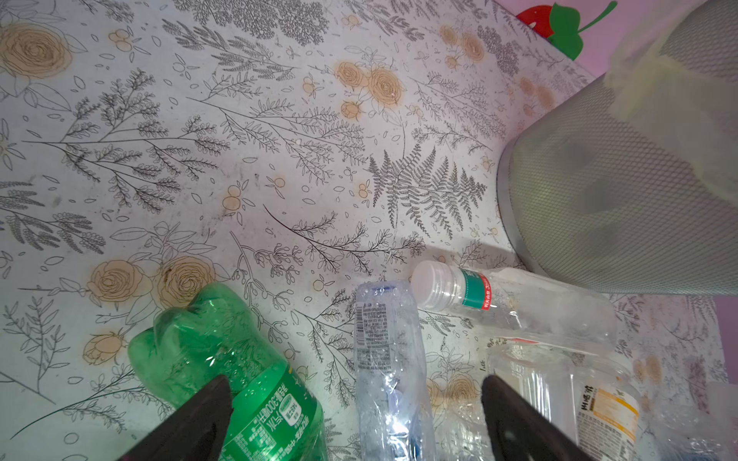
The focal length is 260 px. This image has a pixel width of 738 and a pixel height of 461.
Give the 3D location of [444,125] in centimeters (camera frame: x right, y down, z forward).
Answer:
(9.9, -12.6, 30.5)

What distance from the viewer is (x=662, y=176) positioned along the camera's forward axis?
18.4cm

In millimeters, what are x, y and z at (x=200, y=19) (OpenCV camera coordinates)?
(-138, -178, 223)

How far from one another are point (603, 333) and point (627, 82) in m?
0.208

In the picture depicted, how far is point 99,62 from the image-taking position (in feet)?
0.626

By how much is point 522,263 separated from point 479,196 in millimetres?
93

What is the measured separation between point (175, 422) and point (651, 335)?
0.577 metres

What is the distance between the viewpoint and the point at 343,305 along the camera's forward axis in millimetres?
224

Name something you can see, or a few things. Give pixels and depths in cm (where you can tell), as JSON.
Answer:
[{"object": "crumpled clear bottle", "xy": [383, 359]}, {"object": "white-capped bottle", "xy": [499, 296], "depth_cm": 22.3}, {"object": "green bottle", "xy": [223, 359], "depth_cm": 14.3}]

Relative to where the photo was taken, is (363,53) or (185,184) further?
(363,53)

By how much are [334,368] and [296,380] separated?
0.179ft

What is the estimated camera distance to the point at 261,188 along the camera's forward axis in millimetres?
217

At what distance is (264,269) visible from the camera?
206 mm

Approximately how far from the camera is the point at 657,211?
0.633 ft

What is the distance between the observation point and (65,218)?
0.552ft

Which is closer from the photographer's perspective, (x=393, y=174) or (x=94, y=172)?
(x=94, y=172)

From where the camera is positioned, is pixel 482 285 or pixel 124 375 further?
pixel 482 285

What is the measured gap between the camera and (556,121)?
0.861 feet
